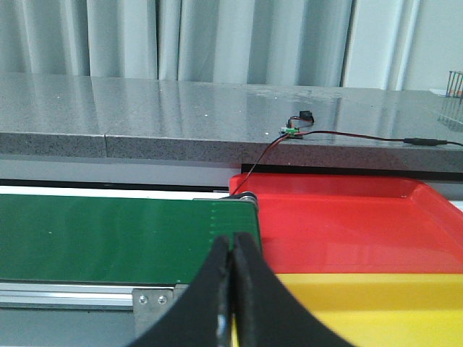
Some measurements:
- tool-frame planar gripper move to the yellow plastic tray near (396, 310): Right by 6.4 in, down by 7.6 in.
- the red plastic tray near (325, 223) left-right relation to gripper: Right.
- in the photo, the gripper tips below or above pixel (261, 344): Above.
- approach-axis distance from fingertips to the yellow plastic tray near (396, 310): 7.5 in.
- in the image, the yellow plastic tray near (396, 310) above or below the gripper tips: Below.
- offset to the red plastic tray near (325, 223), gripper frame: Right by 5.3 in, down by 7.6 in, forward by 14.2 in.
